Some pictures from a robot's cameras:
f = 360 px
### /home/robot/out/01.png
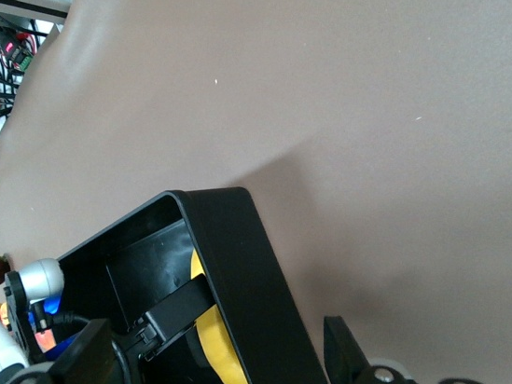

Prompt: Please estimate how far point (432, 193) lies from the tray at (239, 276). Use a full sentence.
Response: The Euclidean distance from point (432, 193) to the tray at (239, 276) measures 0.163 m.

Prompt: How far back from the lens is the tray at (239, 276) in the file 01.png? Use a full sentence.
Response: The distance from the camera to the tray at (239, 276) in the file 01.png is 0.305 m.

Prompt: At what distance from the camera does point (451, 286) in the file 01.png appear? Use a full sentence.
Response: The camera is separated from point (451, 286) in the file 01.png by 0.272 m.

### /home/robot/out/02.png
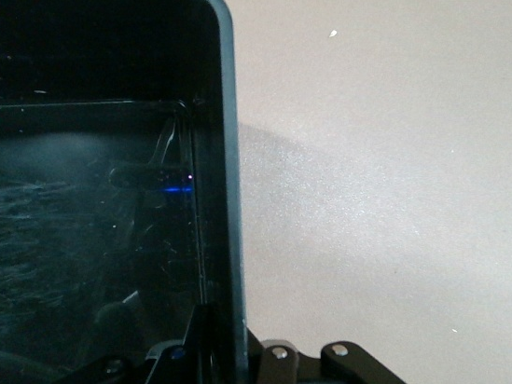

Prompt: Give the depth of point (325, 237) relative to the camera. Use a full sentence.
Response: The z-distance from the camera to point (325, 237) is 0.211 m.

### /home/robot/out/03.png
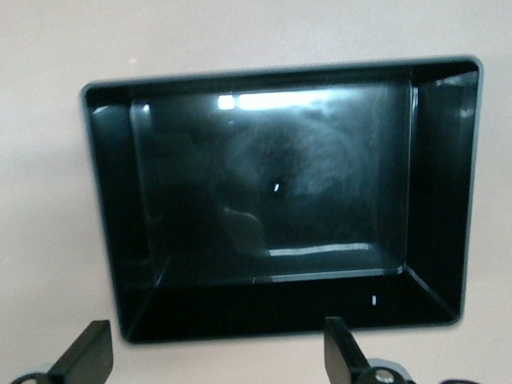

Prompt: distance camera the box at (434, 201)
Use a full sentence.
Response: The z-distance from the camera to the box at (434, 201) is 0.361 m.

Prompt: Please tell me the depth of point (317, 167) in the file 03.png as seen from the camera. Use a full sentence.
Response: In camera coordinates, point (317, 167) in the file 03.png has a depth of 0.397 m.

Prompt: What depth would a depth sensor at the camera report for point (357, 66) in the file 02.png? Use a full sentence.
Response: Point (357, 66) in the file 02.png appears at a camera distance of 0.210 m.

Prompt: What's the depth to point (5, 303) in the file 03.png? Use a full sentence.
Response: The distance between the camera and point (5, 303) in the file 03.png comes out to 0.423 m.

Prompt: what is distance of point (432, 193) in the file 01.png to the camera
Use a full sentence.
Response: The photo places point (432, 193) in the file 01.png at a depth of 0.269 m.

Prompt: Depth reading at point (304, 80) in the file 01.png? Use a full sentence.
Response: Point (304, 80) in the file 01.png sits 0.311 m from the camera.

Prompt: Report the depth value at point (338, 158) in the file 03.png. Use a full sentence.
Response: From where the picture was taken, point (338, 158) in the file 03.png is about 0.395 m away.

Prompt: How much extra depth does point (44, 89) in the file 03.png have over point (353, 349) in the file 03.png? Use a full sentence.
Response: The camera's distance to point (44, 89) in the file 03.png is greater than its distance to point (353, 349) in the file 03.png by 0.246 m.

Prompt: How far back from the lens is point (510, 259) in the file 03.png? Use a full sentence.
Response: The estimated depth of point (510, 259) in the file 03.png from the camera is 0.430 m.

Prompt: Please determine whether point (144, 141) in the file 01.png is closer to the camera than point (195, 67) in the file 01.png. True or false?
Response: False.

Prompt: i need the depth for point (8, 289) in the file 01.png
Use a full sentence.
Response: The camera depth at point (8, 289) in the file 01.png is 0.304 m.

